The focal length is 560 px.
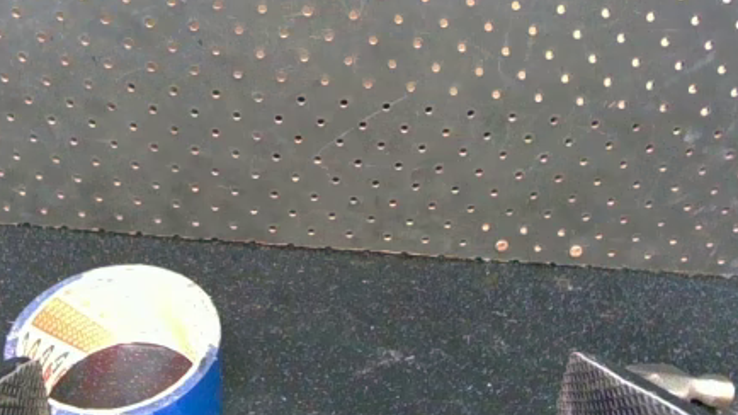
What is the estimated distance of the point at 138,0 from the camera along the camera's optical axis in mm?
297

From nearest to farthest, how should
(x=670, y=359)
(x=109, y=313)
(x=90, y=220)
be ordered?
1. (x=109, y=313)
2. (x=670, y=359)
3. (x=90, y=220)

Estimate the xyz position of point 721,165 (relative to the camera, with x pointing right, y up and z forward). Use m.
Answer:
(0.216, 0.026, 0.368)

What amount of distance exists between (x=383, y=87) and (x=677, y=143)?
0.183 metres

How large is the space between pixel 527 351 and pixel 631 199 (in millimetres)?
127

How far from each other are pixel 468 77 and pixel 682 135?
0.137 metres

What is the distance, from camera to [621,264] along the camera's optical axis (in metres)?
0.399

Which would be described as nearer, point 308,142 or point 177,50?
point 177,50

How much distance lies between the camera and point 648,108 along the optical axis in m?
0.347

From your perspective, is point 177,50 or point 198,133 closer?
point 177,50

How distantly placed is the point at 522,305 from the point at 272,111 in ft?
0.637

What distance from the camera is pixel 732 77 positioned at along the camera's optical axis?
13.46 inches

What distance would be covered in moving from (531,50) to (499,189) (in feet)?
0.290

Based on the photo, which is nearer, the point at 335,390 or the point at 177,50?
the point at 335,390

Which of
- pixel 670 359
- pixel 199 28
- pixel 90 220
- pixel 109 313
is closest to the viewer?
pixel 109 313

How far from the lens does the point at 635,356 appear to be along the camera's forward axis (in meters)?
0.332

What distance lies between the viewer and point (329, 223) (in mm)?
371

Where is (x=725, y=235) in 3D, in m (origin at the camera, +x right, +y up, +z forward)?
(0.231, -0.018, 0.392)

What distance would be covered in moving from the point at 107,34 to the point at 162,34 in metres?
0.032

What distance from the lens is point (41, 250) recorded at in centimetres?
33.9

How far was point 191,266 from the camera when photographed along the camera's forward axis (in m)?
0.346

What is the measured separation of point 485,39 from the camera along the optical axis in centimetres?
32.2

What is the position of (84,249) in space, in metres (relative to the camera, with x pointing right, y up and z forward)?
(-0.186, -0.027, 0.345)
